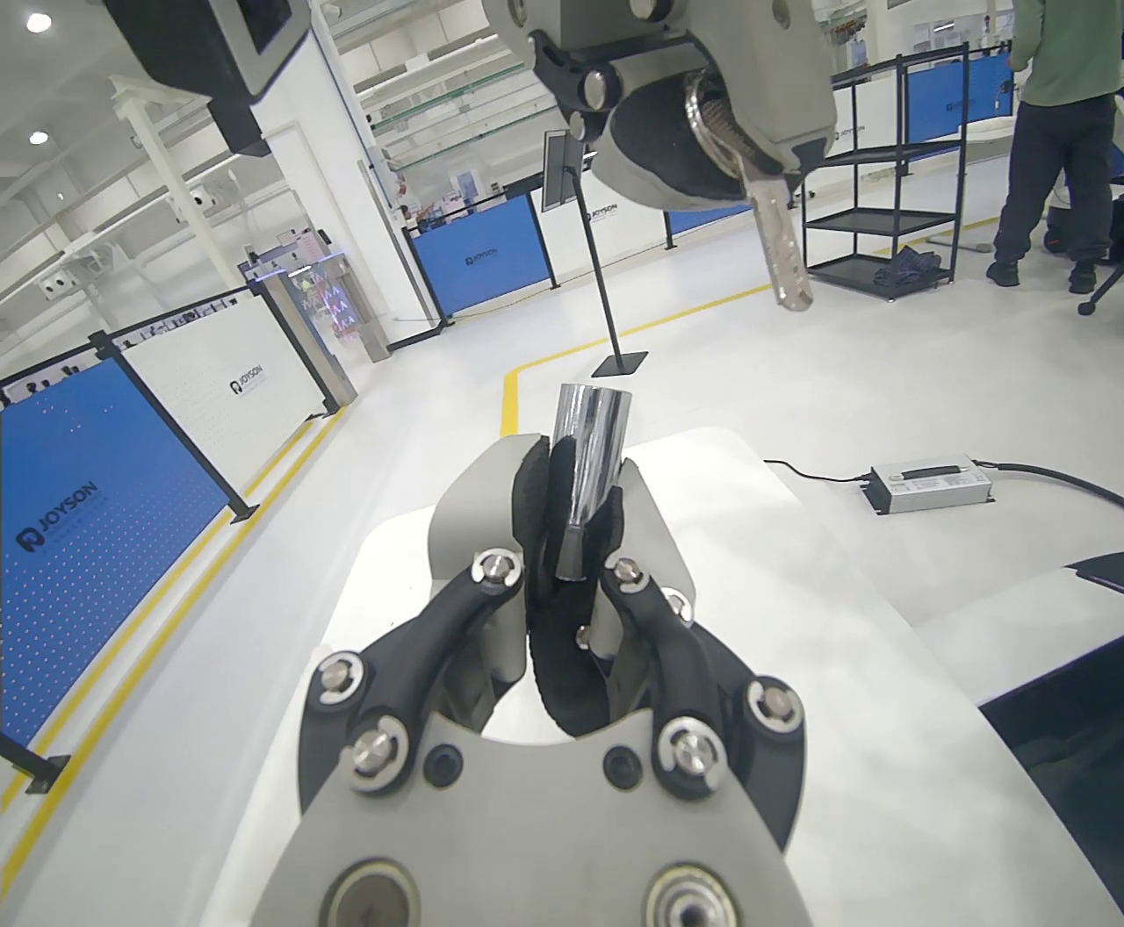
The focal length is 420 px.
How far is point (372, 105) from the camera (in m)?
4.467
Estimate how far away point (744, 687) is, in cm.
7.3
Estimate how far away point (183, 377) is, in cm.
235.5
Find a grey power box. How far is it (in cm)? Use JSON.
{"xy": [942, 481], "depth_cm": 106.4}
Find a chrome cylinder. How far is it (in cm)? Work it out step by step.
Pixel: (591, 420)
Opposite edges: (565, 580), (596, 387)
Apparent size = √((596 - 565)² + (580 - 387)²) = 195 px
Actual size ≈ 4.9 cm
Distance = focal length · actual size / apparent size = 420 · 4.9 / 195 = 10.6 cm
